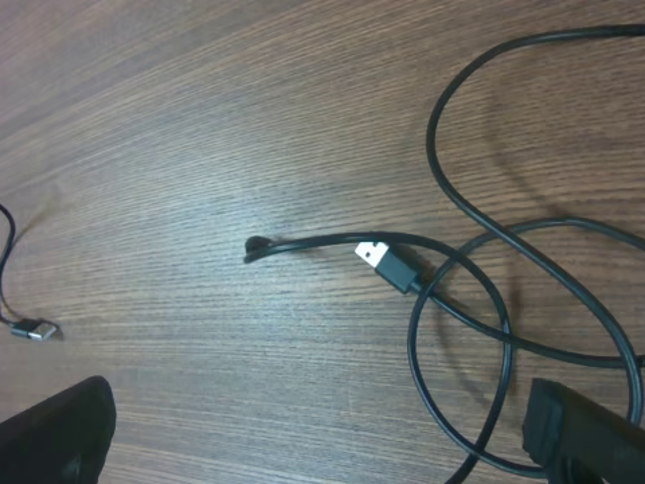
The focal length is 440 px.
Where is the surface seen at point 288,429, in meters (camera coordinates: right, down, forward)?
(-0.017, 0.092, 0.213)

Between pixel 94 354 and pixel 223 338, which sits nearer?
pixel 223 338

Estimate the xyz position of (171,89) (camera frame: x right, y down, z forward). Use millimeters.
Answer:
(-91, -92, 263)

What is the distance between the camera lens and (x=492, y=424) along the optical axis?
158mm

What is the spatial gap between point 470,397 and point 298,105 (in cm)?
15.5

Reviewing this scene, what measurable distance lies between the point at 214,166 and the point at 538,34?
0.550 feet

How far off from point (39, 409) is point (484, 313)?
0.492ft

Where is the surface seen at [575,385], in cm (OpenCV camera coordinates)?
(9.2, 5.2, 15.7)

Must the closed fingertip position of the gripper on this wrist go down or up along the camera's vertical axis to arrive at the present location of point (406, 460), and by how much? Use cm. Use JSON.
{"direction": "down", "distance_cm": 5.9}

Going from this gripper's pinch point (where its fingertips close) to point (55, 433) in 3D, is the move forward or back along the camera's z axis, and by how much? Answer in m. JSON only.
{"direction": "back", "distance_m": 0.021}

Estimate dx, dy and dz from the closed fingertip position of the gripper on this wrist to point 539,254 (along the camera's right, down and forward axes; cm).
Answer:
(7.8, -3.0, 6.2)

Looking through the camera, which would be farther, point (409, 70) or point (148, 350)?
point (148, 350)

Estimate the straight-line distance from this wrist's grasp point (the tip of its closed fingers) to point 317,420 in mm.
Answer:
122

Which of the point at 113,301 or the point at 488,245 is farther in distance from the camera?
the point at 113,301

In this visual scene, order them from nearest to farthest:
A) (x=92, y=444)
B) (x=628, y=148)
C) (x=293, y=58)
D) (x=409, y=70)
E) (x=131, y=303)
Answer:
(x=92, y=444), (x=628, y=148), (x=409, y=70), (x=293, y=58), (x=131, y=303)

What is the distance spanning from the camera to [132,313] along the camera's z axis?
27.0cm

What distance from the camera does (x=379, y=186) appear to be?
0.643 feet

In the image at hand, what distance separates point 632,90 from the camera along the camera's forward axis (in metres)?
0.152

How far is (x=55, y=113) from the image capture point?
0.319 meters

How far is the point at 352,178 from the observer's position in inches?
7.99

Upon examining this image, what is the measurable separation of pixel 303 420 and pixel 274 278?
70 mm

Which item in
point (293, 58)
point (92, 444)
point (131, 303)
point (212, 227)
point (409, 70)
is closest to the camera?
point (92, 444)

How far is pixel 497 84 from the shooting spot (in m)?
0.174

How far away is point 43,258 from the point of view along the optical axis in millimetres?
318

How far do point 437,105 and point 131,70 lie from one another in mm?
205

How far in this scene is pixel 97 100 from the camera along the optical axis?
0.296 m

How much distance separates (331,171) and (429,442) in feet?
0.417
